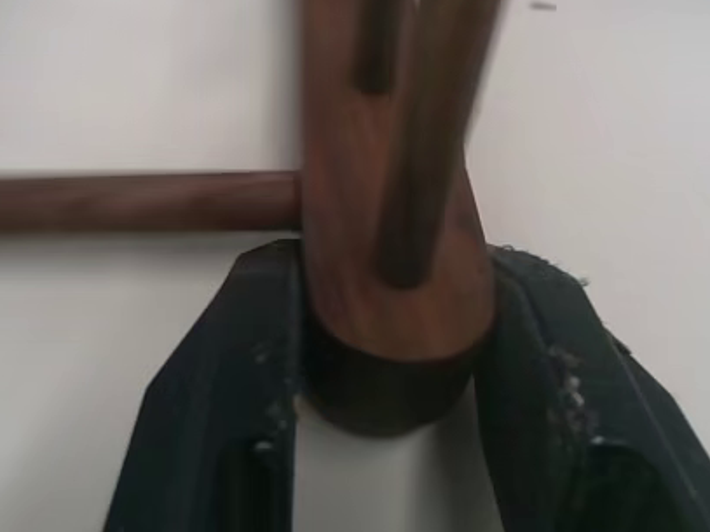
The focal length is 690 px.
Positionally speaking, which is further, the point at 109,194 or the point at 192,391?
the point at 109,194

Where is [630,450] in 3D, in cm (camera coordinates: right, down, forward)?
(2.5, 1.7, 6.5)

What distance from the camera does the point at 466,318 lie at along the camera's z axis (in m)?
0.084

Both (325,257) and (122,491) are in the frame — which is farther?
(325,257)

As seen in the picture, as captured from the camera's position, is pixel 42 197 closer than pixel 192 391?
No

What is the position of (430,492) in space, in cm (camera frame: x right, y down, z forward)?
(0.9, 2.8, 8.8)

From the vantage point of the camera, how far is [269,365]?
0.071 m

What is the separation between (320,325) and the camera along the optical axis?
0.084 m

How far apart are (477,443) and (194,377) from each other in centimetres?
3.9

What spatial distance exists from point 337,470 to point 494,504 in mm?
20

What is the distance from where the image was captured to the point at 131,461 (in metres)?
0.064

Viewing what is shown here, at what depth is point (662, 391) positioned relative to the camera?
2.77 inches

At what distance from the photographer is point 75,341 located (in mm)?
96

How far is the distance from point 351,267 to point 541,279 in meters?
0.023

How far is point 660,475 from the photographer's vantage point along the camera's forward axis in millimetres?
64

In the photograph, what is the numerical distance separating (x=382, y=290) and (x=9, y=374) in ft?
0.173

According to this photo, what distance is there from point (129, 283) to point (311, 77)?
0.043 metres

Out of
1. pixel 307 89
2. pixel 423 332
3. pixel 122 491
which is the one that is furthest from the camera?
pixel 307 89

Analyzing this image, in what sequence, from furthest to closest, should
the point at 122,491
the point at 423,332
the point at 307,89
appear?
1. the point at 307,89
2. the point at 423,332
3. the point at 122,491

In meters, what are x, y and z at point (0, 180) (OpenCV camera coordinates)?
(-0.056, -0.014, 0.107)

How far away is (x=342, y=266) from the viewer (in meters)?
0.087

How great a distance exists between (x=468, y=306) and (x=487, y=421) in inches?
0.64

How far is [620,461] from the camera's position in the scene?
6.6cm
